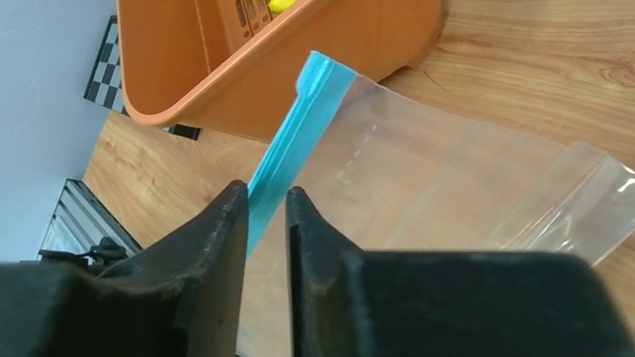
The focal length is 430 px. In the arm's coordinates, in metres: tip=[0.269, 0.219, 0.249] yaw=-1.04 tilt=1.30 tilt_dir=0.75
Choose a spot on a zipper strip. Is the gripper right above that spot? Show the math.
Zipper strip: pixel (293, 133)
Spot straight below the gripper: (265, 191)
Offset right in the image ≈ 0.014 m
Offset up in the image ≈ 0.018 m
Image right, in the arm's axes = (cos(yaw), sin(yaw)) = (cos(-1.04), sin(-1.04)) = (0.506, -0.862)
Image up, in the arm's axes = (-sin(yaw), cos(yaw)) = (0.862, 0.506)
Move = offset right * image right + offset up * image up = 0.014 * (0.506, -0.862) + 0.018 * (0.862, 0.506) = (0.023, -0.003) m
Target = tip + move = (0.269, 0.219) + (0.023, -0.003) = (0.292, 0.216) m
Distance to move = sqrt(0.023^2 + (-0.003)^2) = 0.023 m
Lined up (within 0.02 m)? 0.023 >= 0.02, so no
